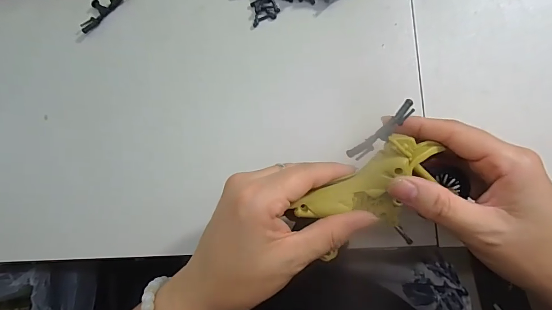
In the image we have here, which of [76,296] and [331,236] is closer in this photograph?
[331,236]

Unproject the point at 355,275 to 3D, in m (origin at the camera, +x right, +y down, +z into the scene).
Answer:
(0.093, 0.143, 0.405)

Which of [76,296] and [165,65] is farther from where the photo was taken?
[76,296]

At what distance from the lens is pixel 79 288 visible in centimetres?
41.8

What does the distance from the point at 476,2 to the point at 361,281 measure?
30.8cm

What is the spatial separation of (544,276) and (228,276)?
168 mm

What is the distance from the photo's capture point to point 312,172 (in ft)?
0.652

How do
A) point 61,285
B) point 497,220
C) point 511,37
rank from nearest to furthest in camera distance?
1. point 497,220
2. point 511,37
3. point 61,285

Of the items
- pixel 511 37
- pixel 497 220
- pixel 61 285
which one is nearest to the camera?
pixel 497 220

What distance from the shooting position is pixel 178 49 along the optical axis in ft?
0.933

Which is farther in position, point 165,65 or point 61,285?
point 61,285

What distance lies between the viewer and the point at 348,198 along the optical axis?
0.204 m

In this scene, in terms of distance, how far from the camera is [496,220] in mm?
180

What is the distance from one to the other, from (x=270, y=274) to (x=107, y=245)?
0.355 meters

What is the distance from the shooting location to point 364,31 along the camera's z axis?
28.1 cm

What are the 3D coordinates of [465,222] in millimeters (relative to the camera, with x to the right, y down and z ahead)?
(100, 35, 181)

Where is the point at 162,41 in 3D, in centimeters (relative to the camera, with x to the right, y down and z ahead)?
(-9.7, -9.7, 28.6)

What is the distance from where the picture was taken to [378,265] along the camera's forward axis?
0.403 metres

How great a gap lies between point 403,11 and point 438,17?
0.028 meters

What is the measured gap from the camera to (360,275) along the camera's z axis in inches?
15.93

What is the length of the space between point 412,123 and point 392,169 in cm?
3.3

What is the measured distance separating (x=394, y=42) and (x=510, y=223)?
0.530 feet

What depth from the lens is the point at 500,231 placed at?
0.181 m
